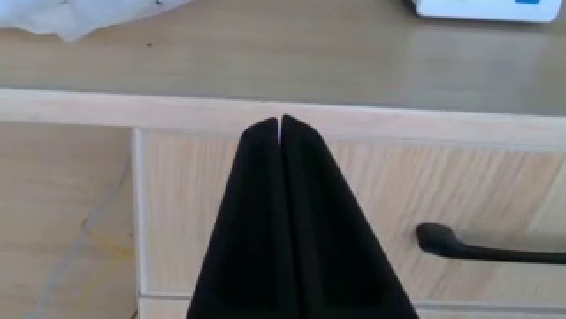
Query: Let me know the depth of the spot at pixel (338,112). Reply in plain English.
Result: Looking through the camera, the spot at pixel (338,112) is about 11.6 in away.
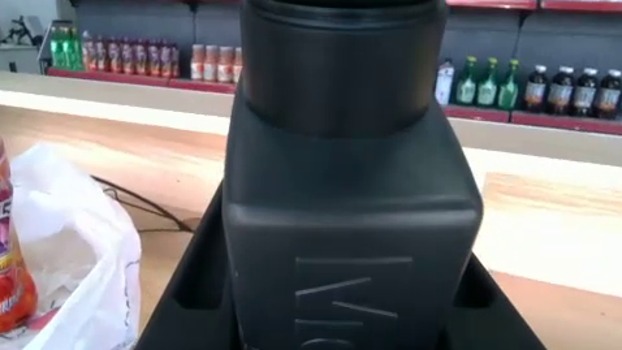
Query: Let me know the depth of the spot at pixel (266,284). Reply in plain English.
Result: Looking through the camera, the spot at pixel (266,284) is about 2.4 in away.
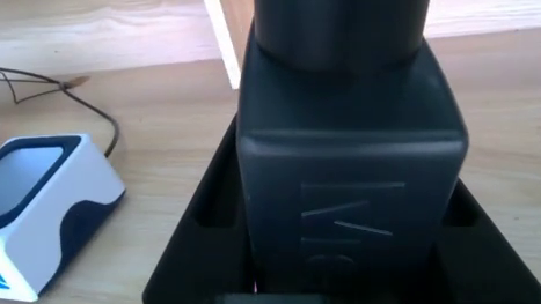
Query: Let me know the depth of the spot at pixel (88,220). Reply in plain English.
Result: Looking through the camera, the spot at pixel (88,220) is about 12.1 in away.
